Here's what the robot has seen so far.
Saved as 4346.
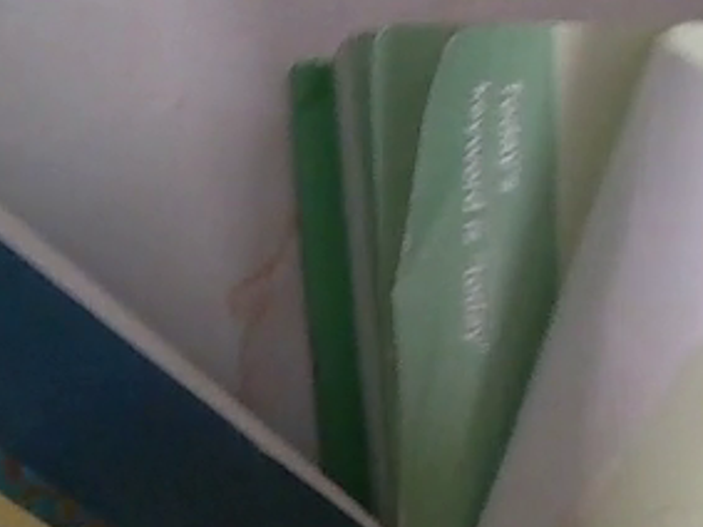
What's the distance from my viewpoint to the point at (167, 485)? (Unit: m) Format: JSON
{"value_m": 0.073}
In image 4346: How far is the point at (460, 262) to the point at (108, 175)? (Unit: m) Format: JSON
{"value_m": 0.034}
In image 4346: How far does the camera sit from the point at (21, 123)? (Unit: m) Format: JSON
{"value_m": 0.091}
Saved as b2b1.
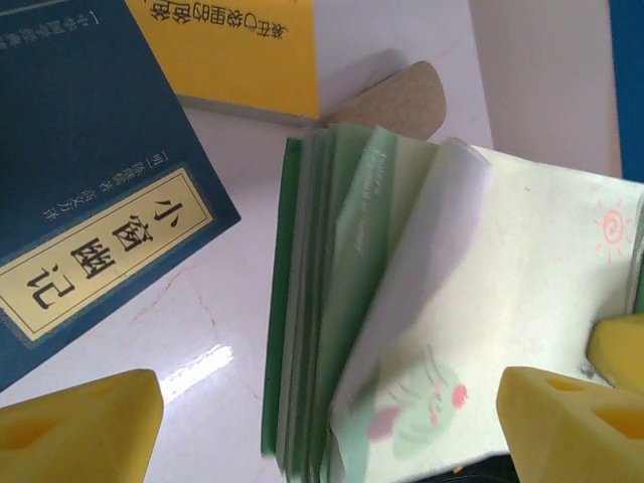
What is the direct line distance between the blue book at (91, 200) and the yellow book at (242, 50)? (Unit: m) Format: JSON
{"value_m": 0.120}
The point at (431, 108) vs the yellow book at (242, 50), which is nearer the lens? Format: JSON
{"value": "yellow book at (242, 50)"}
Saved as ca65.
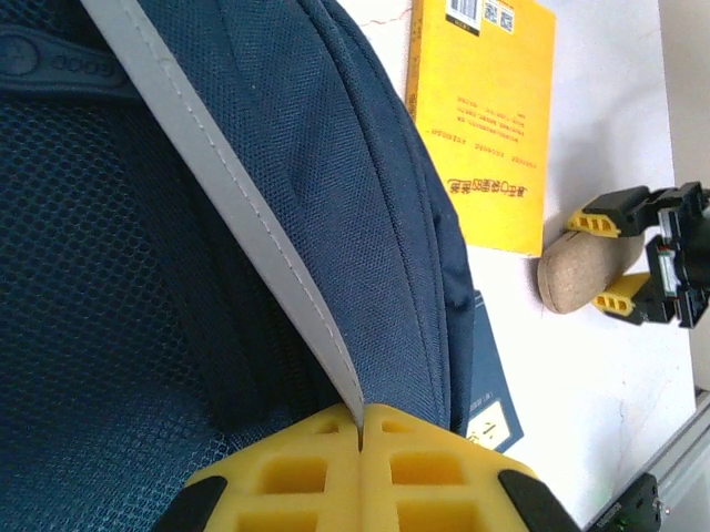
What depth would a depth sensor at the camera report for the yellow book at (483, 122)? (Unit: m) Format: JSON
{"value_m": 0.324}
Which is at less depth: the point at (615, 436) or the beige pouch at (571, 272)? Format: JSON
{"value": "beige pouch at (571, 272)"}
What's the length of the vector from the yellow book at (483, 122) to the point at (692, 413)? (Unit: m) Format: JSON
{"value_m": 0.542}
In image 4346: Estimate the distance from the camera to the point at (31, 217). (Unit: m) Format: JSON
{"value_m": 0.092}
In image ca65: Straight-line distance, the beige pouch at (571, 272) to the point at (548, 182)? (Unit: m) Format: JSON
{"value_m": 0.089}
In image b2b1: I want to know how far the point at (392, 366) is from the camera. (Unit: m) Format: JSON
{"value_m": 0.097}
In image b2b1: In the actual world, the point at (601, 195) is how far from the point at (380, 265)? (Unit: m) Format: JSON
{"value_m": 0.087}
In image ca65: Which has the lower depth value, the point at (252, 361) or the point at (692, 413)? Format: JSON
{"value": "point at (252, 361)"}
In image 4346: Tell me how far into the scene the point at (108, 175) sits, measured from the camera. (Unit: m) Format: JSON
{"value_m": 0.092}
